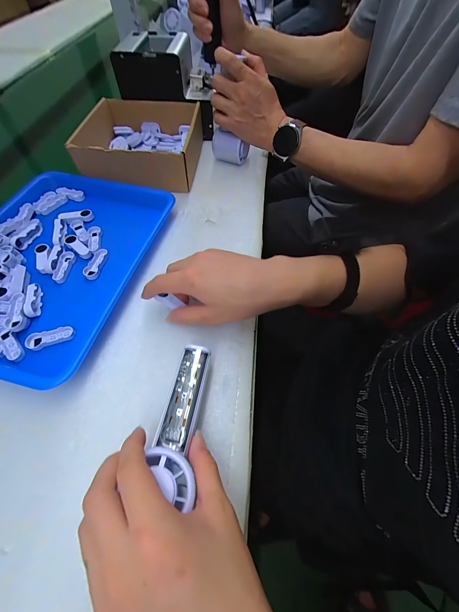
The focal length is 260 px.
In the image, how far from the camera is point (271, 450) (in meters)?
0.347

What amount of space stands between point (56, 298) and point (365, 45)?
73.4cm

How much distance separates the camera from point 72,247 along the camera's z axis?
1.233 feet

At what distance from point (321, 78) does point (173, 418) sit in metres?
0.717

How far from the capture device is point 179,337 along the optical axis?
1.017 feet

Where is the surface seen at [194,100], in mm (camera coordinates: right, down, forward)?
(-69, -409, 509)

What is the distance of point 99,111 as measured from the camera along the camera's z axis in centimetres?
50.3

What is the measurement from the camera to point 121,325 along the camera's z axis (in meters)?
0.323

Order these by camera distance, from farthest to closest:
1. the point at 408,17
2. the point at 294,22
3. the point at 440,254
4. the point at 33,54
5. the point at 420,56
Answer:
the point at 294,22
the point at 33,54
the point at 408,17
the point at 420,56
the point at 440,254

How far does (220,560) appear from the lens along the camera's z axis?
0.143m

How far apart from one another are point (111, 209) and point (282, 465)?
0.464 metres

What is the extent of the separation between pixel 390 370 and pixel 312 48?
613 millimetres

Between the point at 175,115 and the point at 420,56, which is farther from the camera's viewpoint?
the point at 175,115

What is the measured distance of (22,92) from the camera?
2.831 feet

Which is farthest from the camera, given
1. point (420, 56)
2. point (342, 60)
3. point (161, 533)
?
point (342, 60)

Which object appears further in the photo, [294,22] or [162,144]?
[294,22]

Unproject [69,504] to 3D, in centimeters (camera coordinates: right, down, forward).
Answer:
(-13.9, 17.3, 22.3)

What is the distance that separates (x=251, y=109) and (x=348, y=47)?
0.945 ft

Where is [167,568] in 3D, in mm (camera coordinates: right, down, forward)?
(-32, 135, 132)

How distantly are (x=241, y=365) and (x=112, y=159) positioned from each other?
39.7 centimetres

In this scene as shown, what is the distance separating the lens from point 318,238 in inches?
12.12

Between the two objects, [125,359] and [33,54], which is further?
[33,54]

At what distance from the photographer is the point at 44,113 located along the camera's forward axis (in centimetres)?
93.1
